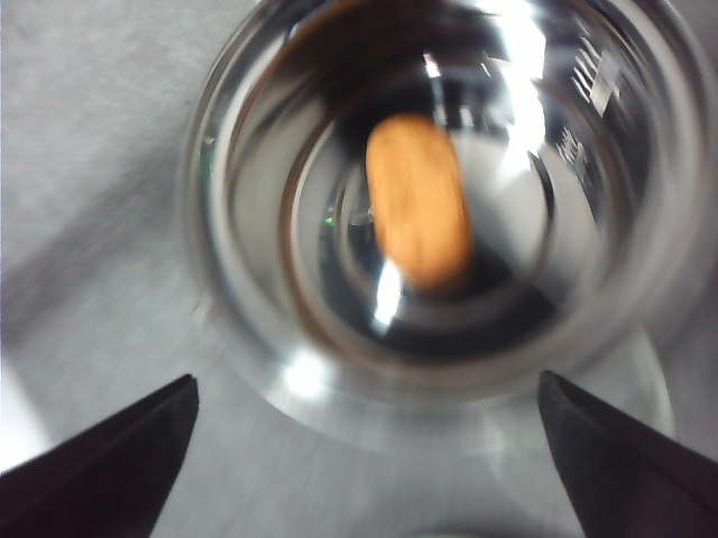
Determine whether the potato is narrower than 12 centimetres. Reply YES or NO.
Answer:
YES
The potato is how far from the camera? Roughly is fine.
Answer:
~26 centimetres
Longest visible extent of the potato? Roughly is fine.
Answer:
~10 centimetres
